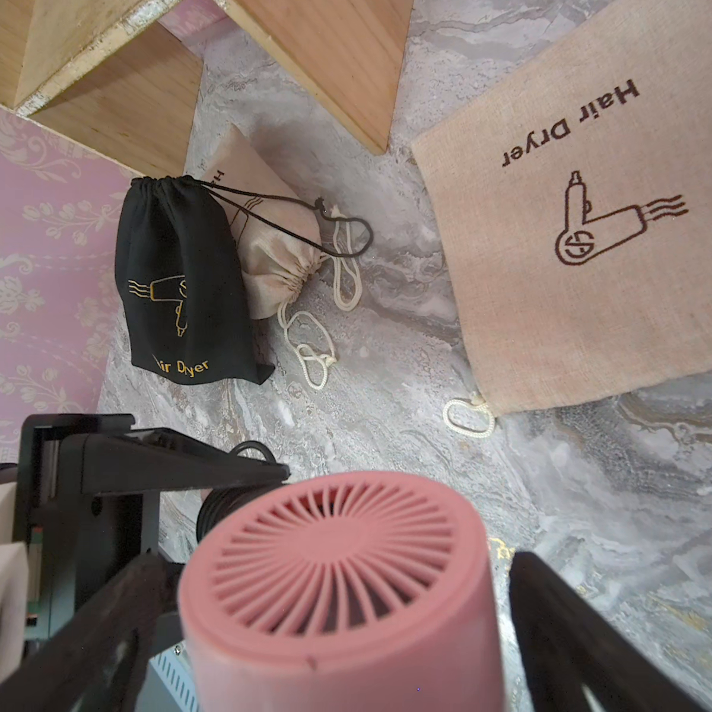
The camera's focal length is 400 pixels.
Q: If the black pouch near (180, 283) were spun around to face directly away from the beige pouch near (662, 233), which side of the picture would it be facing, left or right? Answer in JSON.
A: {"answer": "left"}
Q: Would pushing the beige pouch near (662, 233) away from the black pouch near (180, 283) send it rightward in this image? Answer in JSON.
A: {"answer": "yes"}
Q: Suppose someone insists the black pouch near (180, 283) is not closer to the camera than the beige pouch near (662, 233). Are they right or wrong? Answer in JSON.
A: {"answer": "right"}
